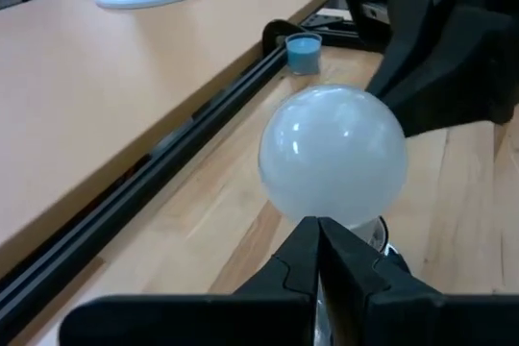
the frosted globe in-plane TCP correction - Right 0.5 cm, up 2.3 cm.
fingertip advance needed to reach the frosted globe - 1.2 cm.
